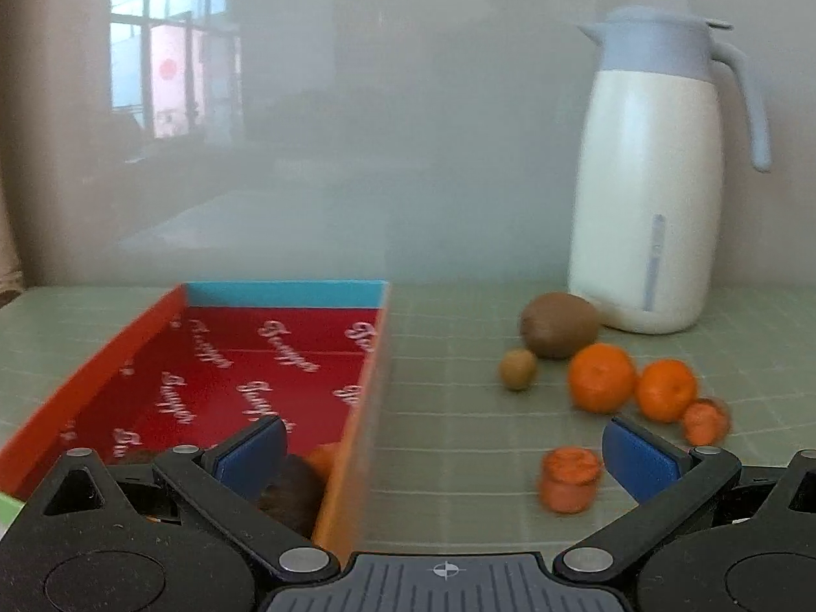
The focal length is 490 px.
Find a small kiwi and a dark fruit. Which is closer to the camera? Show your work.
Small kiwi: at (517, 370), depth ≈ 29.8 cm
Dark fruit: at (292, 495), depth ≈ 17.9 cm
Compare the depths: 17.9 < 29.8
Closer to the camera: dark fruit
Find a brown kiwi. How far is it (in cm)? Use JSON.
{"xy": [559, 324], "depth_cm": 32.8}
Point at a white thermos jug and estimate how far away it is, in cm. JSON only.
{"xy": [648, 174], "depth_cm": 32.9}
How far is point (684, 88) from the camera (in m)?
0.305
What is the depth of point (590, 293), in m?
0.388
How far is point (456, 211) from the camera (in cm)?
47.3
